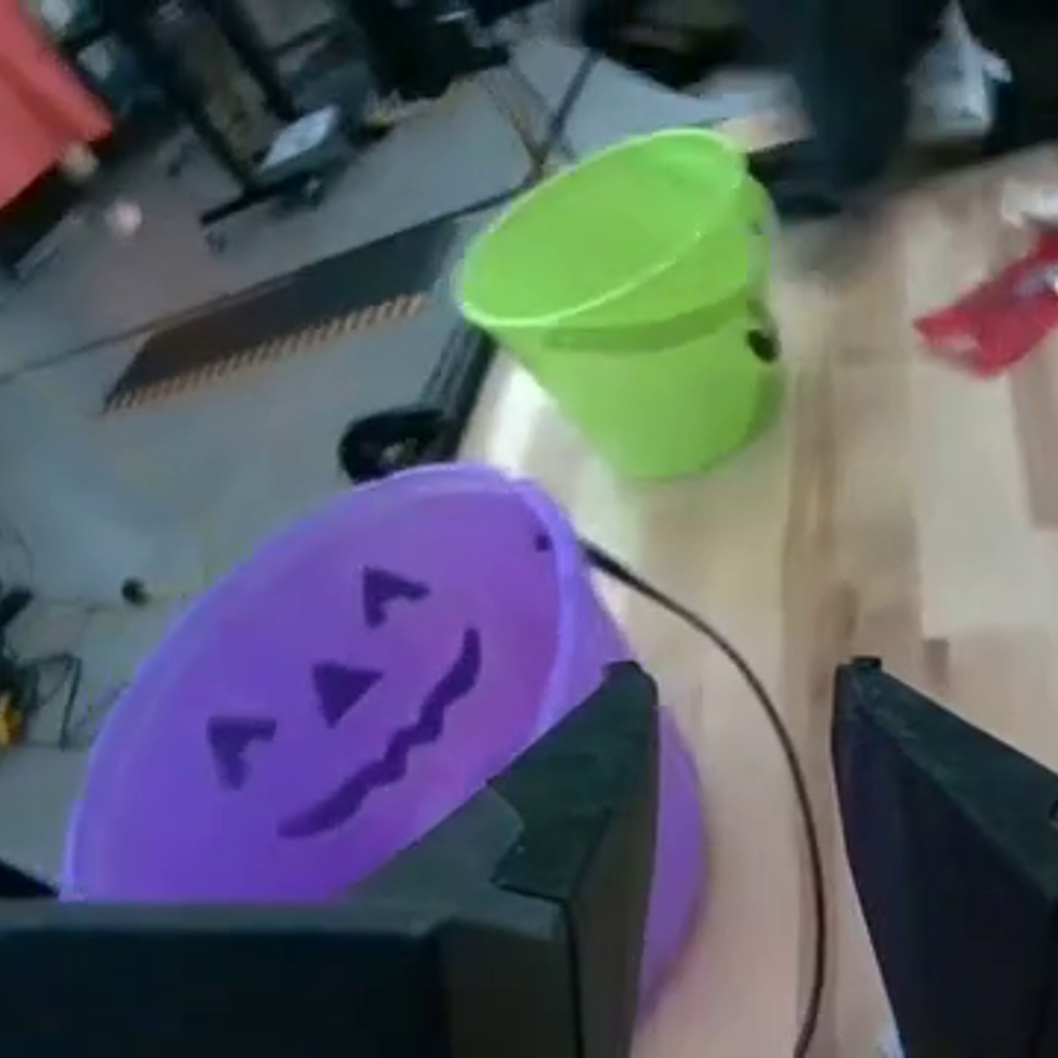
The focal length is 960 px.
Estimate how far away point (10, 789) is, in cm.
212.9
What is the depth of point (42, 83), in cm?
474.4
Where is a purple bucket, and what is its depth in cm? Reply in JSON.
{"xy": [407, 621], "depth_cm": 36.6}
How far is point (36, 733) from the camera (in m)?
2.228
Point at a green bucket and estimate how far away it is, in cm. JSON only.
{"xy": [689, 395], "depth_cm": 43.8}
